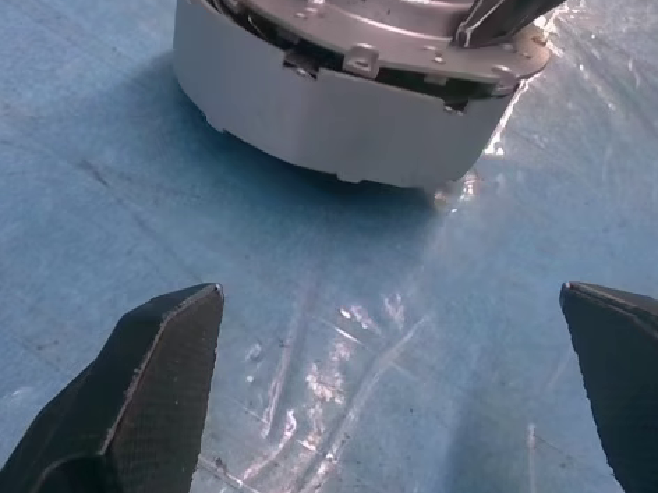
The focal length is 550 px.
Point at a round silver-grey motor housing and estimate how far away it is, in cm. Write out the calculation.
Pixel: (317, 52)
Edges: (175, 42), (533, 73)
Span in pixels = sqrt((533 - 175)^2 + (73 - 42)^2) = 359 px
True span: about 8.7 cm
Depth = focal length * true span / span in pixels = 550 * 8.7 / 359 = 13.3 cm
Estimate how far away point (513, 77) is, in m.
0.127
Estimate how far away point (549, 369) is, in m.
0.136
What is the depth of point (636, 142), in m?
0.241
